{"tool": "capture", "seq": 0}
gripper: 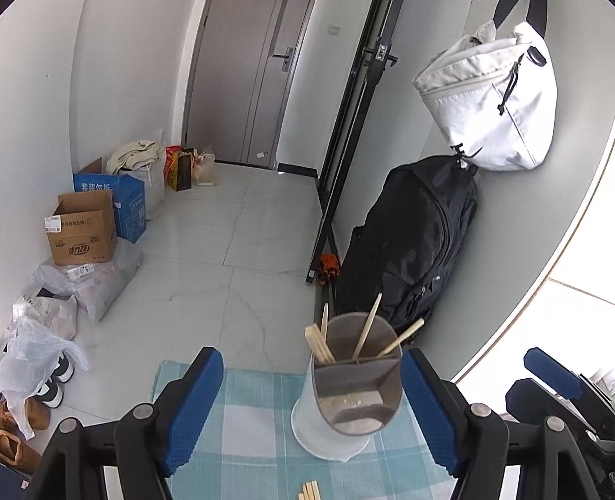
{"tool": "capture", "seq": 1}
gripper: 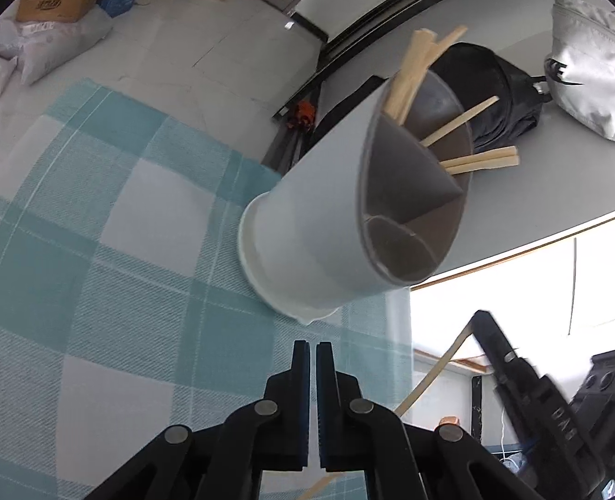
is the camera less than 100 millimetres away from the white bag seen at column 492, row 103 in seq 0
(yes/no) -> No
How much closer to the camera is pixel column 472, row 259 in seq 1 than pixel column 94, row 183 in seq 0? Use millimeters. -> 564 millimetres
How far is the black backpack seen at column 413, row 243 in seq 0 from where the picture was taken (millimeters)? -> About 484 millimetres
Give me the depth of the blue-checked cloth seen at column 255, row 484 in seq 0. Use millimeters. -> About 258 millimetres
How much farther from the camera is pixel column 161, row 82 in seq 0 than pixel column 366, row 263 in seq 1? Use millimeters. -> 1463 millimetres
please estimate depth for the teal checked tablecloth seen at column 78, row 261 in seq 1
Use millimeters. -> About 133 millimetres
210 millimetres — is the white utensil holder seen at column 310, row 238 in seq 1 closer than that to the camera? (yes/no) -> Yes
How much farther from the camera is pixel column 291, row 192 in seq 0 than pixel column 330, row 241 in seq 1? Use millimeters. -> 1981 millimetres
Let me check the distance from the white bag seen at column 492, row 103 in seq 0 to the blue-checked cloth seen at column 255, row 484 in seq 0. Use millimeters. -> About 591 millimetres
